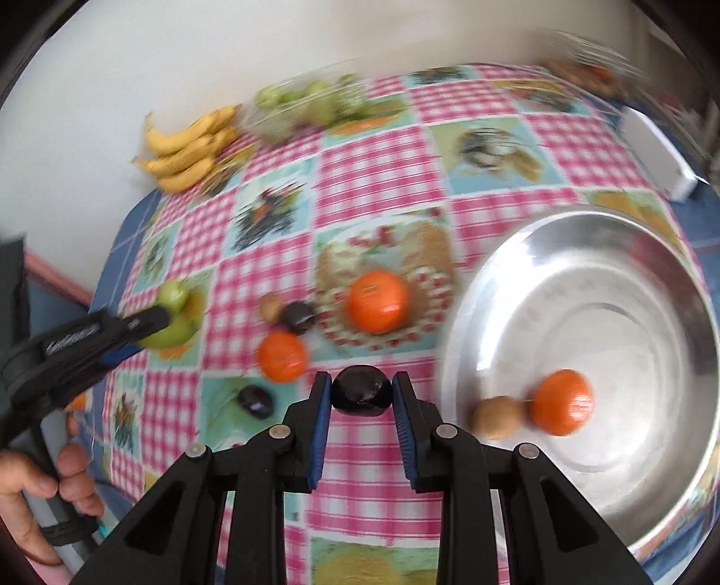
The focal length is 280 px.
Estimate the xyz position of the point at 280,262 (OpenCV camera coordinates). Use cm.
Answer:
(-7.1, -4.2, 24.1)

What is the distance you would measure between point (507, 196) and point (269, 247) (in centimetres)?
22.1

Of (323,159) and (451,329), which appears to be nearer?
(451,329)

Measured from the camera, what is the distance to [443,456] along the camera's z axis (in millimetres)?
70

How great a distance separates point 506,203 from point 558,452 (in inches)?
7.25

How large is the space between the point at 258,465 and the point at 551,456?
16.0cm

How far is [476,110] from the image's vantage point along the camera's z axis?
0.769 feet

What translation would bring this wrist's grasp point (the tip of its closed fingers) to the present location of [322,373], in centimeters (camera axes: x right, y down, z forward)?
(-1.6, -0.9, -1.4)

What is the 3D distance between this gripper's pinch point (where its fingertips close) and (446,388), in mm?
43

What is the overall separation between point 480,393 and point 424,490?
96 mm

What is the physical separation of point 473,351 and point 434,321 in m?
0.037

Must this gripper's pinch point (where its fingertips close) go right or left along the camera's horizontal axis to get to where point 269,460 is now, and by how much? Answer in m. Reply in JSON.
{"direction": "left", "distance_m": 0.025}

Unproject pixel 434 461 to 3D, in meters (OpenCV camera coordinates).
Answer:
(0.022, 0.044, 0.069)

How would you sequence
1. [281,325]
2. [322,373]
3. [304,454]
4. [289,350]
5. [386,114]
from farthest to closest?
1. [386,114]
2. [281,325]
3. [289,350]
4. [322,373]
5. [304,454]

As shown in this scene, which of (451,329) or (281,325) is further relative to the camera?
(281,325)

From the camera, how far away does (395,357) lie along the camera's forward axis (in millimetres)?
177

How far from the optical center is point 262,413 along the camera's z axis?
0.578 feet

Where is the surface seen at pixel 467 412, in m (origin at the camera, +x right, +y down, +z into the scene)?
(0.060, 0.057, 0.135)

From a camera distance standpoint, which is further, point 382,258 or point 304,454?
point 382,258

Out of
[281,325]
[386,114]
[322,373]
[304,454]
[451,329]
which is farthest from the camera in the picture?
[386,114]

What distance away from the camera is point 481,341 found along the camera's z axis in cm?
15.2

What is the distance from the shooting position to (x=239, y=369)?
21.5 centimetres

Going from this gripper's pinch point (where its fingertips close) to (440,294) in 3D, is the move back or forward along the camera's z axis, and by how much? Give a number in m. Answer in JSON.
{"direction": "forward", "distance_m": 0.052}

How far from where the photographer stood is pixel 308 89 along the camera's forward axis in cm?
31.5

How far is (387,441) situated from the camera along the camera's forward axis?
6.19 inches

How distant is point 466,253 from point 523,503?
16.8cm

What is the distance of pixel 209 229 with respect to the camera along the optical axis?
311 millimetres
